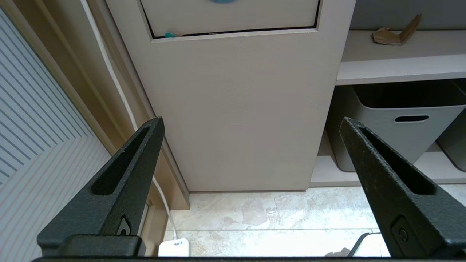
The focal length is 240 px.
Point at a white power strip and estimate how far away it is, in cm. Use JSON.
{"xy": [172, 247], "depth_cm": 72.7}
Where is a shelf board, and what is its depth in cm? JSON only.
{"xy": [429, 59], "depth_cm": 53.0}
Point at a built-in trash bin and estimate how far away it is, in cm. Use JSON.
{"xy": [389, 113], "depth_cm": 59.7}
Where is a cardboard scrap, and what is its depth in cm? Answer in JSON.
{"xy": [384, 36], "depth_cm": 60.3}
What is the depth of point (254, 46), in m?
0.44
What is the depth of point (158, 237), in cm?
77.2
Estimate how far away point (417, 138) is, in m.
0.66
